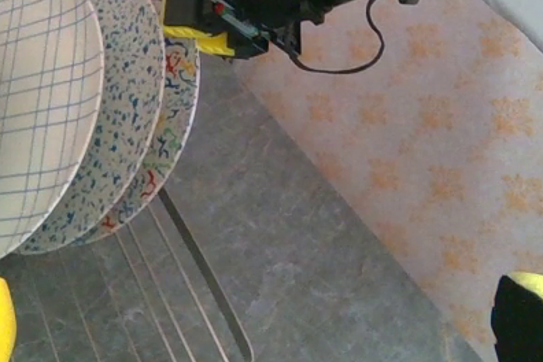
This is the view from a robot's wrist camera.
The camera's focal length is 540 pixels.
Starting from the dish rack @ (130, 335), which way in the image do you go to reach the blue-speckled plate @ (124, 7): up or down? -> Up
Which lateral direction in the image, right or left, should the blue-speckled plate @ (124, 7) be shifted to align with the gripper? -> Right
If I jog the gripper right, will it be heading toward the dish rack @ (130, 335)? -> No
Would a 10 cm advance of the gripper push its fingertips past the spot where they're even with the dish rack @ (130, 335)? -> No
